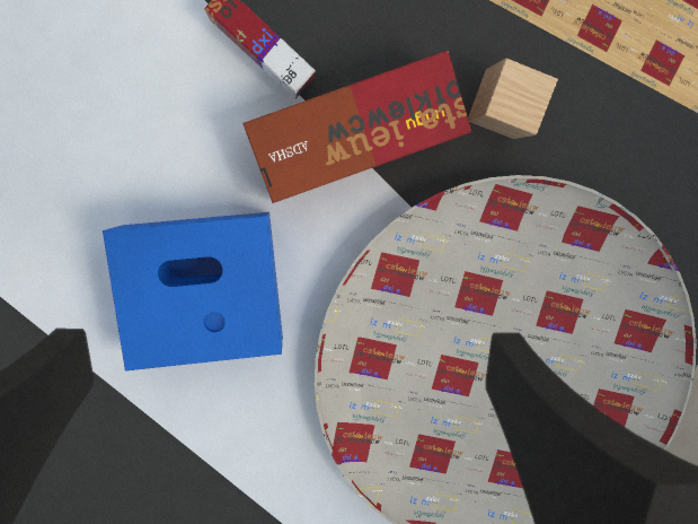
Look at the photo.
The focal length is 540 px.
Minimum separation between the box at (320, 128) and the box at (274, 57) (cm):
0.7 cm
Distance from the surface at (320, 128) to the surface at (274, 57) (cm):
4.5 cm
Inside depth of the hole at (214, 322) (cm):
0.4 cm
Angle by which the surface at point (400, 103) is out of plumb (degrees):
90 deg
